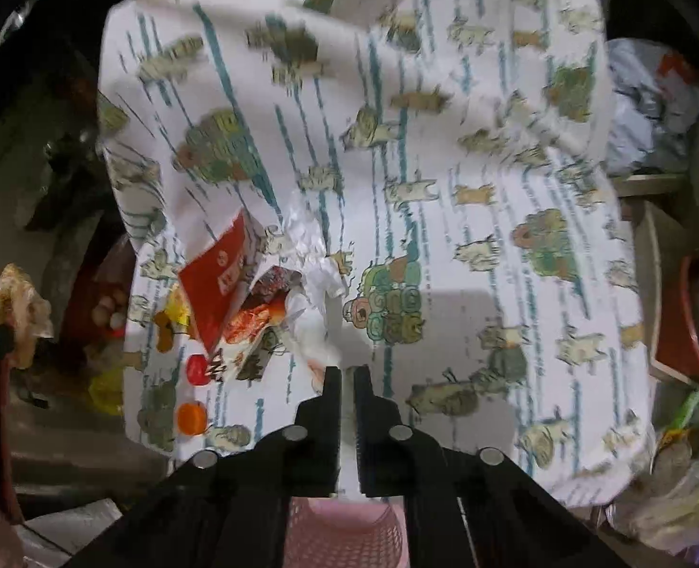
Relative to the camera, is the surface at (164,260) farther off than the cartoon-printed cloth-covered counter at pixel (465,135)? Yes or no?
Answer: Yes
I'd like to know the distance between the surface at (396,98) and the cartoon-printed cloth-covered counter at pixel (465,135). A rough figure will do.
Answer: 7 centimeters
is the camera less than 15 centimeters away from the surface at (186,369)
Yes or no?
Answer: No
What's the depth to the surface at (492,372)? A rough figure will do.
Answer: 19 centimeters
